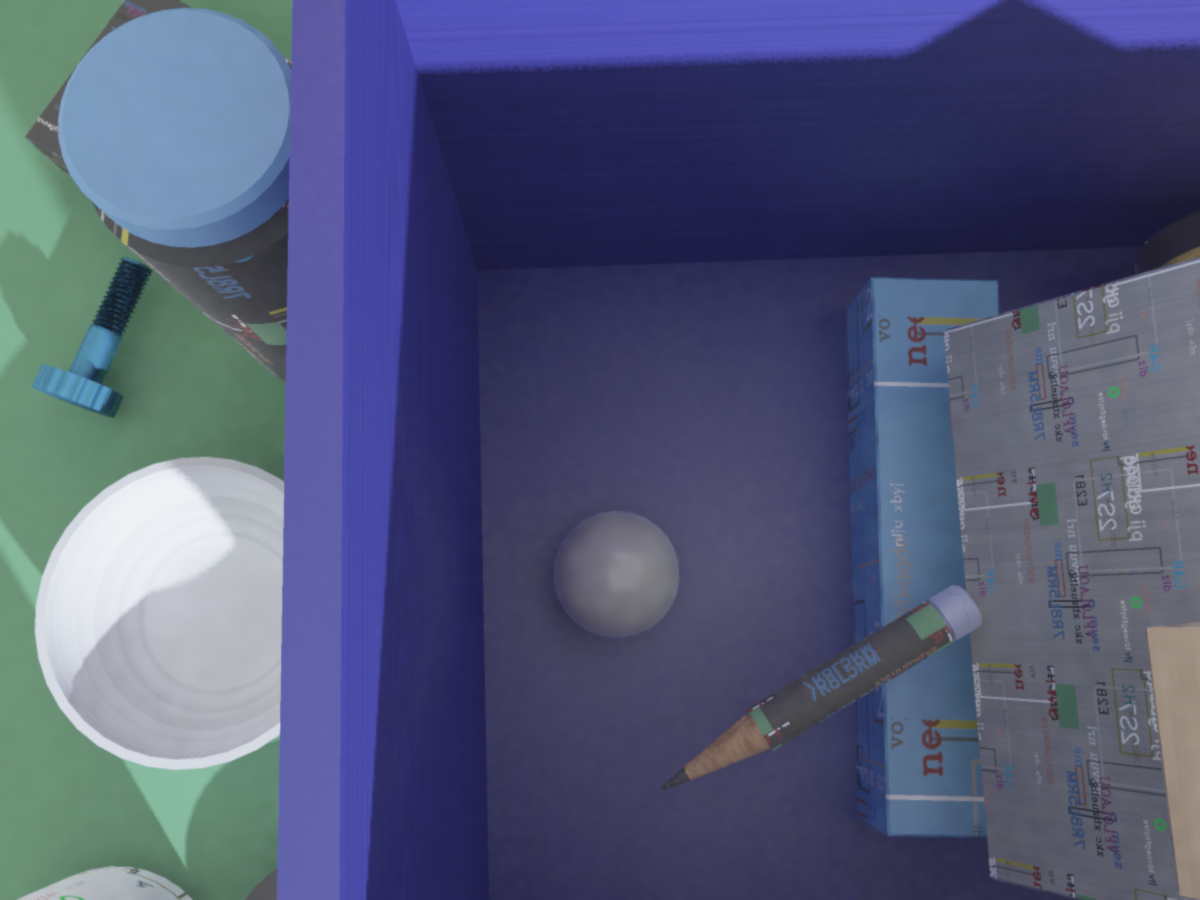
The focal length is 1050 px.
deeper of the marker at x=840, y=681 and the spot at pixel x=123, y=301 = the spot at pixel x=123, y=301
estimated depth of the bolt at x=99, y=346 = 37.7 centimetres
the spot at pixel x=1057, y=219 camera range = 37.5 centimetres
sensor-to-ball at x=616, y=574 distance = 33.7 centimetres
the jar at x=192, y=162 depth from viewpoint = 24.7 centimetres
